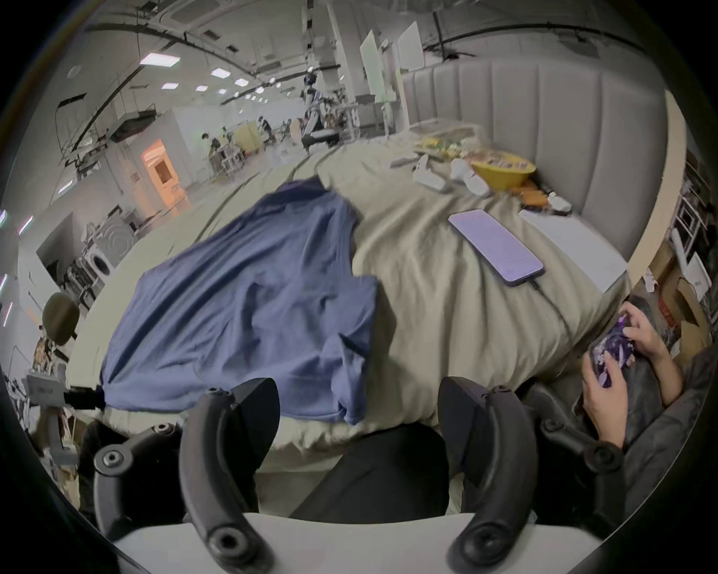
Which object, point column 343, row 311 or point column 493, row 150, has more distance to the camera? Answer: point column 493, row 150
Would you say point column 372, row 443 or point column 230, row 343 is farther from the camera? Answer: point column 230, row 343
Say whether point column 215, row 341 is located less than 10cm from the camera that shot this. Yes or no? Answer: no
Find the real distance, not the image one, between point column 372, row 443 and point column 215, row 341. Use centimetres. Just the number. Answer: 22.6
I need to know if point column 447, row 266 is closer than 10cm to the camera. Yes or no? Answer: no
